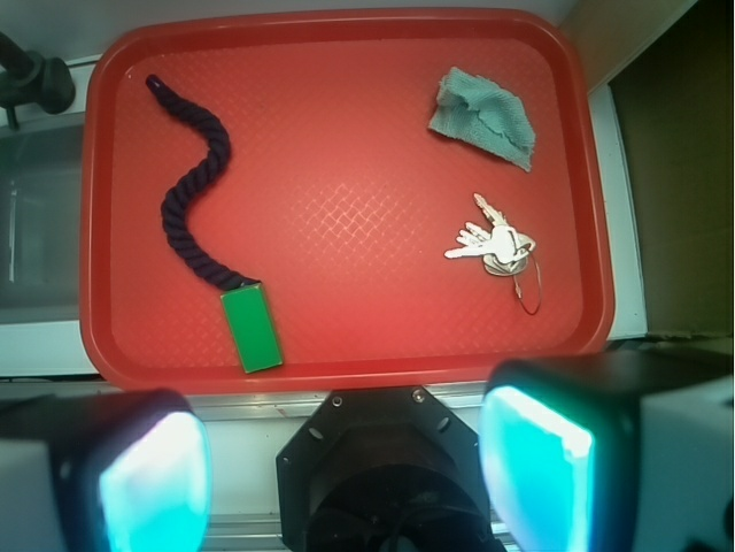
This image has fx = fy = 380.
> Distance of the spot at x=387, y=62 from the lens?
About 312mm.
> Range to the spot at x=447, y=181?
The depth is 305mm.
> the depth at the spot at x=424, y=376?
281mm from the camera.
